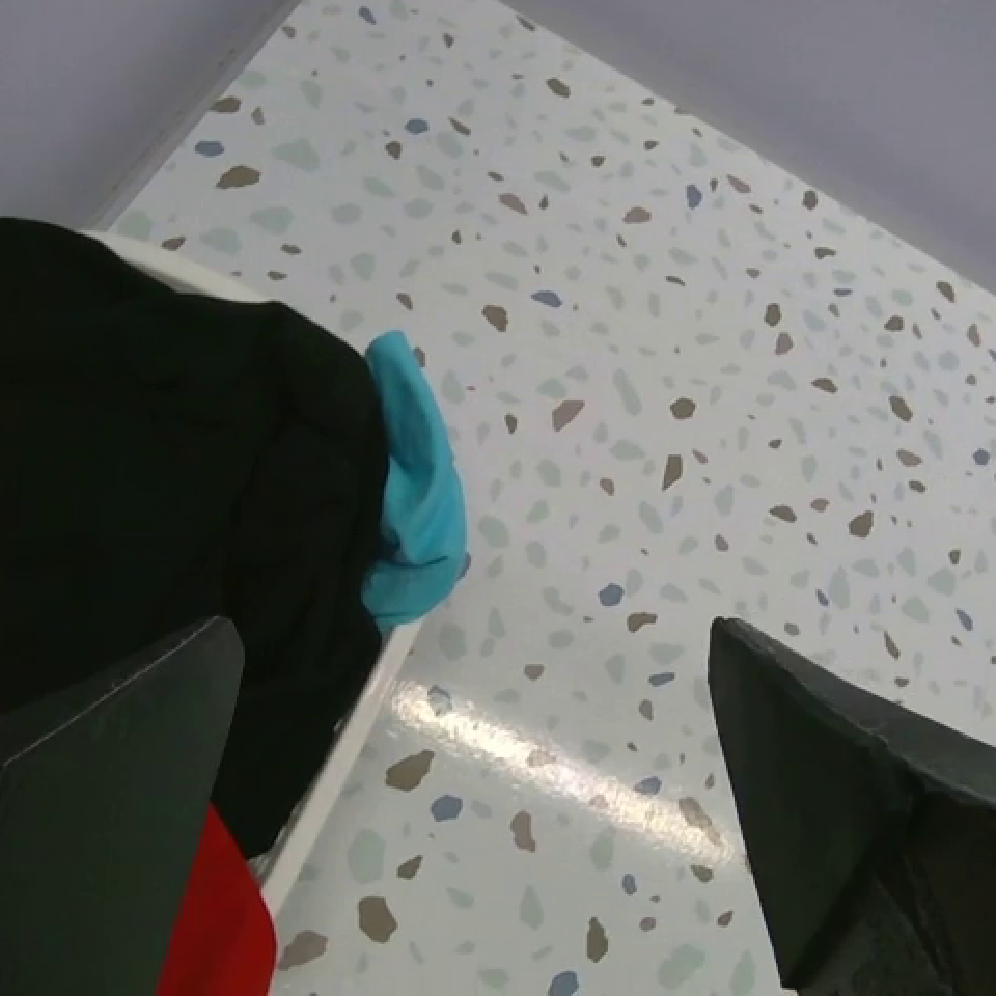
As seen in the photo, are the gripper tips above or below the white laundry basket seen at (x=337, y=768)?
In the photo, the gripper tips are above the white laundry basket seen at (x=337, y=768).
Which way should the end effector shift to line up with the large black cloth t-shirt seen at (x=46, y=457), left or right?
Confirmed: left.
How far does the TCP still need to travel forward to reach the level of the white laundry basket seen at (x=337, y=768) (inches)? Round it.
2 inches from the fingertips.
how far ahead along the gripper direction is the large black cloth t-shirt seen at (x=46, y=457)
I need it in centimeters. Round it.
13 centimeters.
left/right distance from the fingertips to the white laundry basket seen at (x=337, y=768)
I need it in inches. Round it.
Around 2 inches left.
